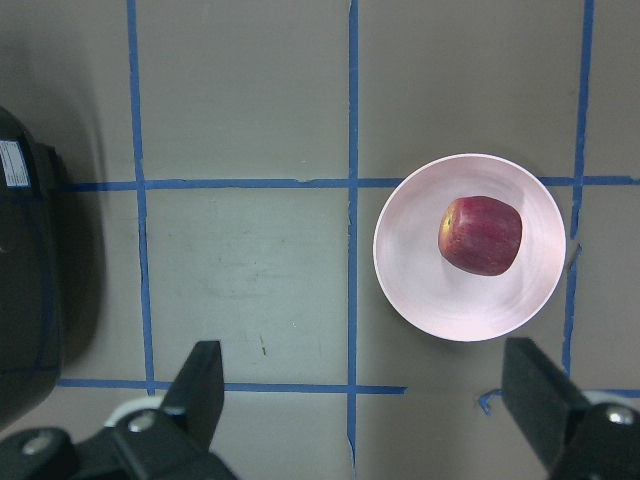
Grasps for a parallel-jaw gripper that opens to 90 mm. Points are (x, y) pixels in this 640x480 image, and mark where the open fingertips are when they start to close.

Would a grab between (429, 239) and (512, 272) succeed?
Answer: Yes

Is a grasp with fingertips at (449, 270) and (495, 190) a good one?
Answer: Yes

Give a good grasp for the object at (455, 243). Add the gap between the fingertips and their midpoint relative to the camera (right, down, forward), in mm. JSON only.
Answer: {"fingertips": [[435, 223], [522, 246]], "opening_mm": 88, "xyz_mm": [148, -3, 458]}

